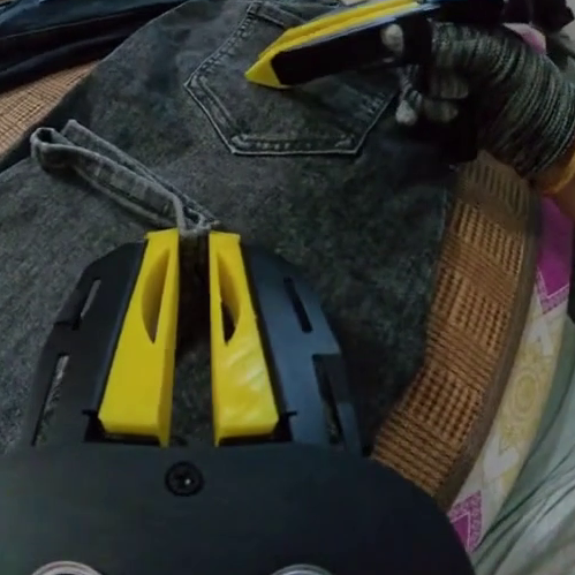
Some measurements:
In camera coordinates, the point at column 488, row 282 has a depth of 21.5 cm.
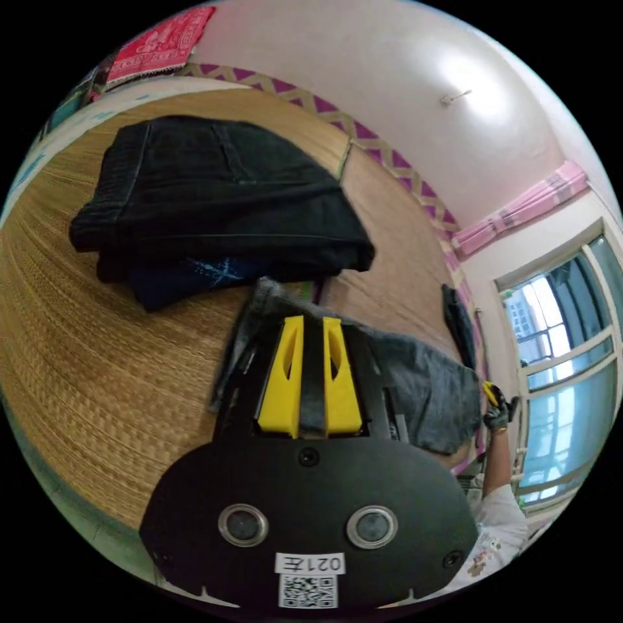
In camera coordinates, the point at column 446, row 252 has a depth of 123.4 cm.
